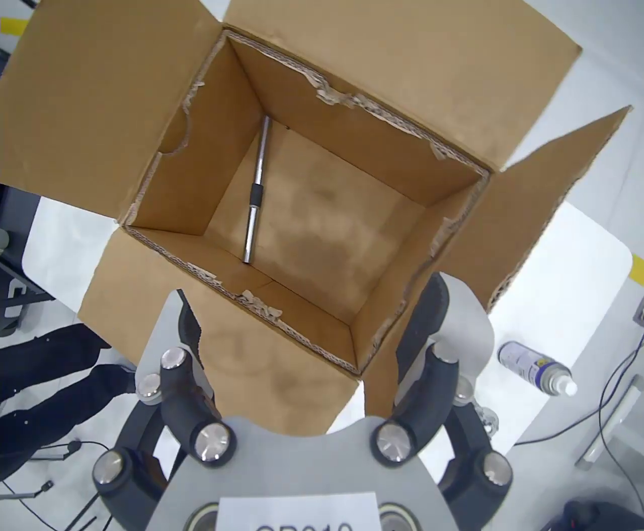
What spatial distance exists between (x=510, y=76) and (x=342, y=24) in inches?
6.13

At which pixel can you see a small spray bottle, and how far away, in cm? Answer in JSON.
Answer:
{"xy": [536, 367], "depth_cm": 30.9}

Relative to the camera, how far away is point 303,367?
248mm

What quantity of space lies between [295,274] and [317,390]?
0.19 metres

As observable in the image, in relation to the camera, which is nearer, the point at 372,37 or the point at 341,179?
the point at 372,37

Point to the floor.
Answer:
(604,416)

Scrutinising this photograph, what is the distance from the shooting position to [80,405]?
2.586ft

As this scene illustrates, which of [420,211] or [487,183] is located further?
[420,211]

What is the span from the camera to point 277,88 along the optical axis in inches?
11.27

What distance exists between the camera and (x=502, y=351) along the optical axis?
373 mm

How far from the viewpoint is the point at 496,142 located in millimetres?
204

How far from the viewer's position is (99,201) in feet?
0.80

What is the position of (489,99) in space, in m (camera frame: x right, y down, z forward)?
(0.157, -0.146, 0.197)

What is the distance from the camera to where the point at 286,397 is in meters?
0.25

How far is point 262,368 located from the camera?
253 millimetres

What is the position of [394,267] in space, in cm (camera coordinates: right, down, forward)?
(12.0, 0.3, 34.9)

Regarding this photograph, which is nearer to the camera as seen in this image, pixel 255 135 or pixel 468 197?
pixel 468 197

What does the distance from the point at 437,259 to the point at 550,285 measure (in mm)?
285

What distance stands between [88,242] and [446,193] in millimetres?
593

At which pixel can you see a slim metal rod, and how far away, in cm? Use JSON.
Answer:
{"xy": [255, 190], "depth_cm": 38.1}
